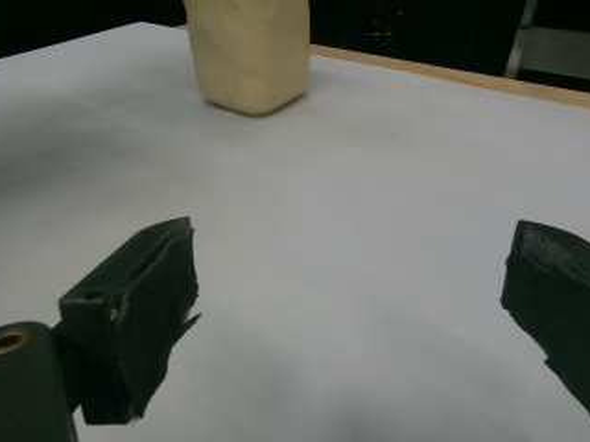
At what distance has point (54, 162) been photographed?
0.989ft

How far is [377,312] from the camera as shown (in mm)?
184

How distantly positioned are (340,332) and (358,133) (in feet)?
0.617

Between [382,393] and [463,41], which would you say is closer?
[382,393]

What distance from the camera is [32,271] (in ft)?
0.703

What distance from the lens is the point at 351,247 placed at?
0.217 metres

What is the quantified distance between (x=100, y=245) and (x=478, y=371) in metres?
0.200

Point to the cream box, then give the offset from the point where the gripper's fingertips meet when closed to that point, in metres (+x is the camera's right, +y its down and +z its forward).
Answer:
(247, 52), offset (-0.049, -0.135, 0.195)

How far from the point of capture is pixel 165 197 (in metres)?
0.261

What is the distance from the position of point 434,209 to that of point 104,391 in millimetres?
213

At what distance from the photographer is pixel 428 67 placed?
0.489 metres

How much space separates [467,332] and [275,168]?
0.165 meters

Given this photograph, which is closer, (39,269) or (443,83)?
(39,269)

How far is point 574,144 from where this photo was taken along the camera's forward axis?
11.57 inches

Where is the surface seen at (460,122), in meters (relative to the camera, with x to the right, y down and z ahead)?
(0.138, -0.083, 0.330)

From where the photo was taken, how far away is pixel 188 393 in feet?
0.519

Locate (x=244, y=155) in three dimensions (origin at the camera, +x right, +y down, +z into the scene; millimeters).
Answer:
(-37, -49, 299)

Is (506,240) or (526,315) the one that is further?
(506,240)
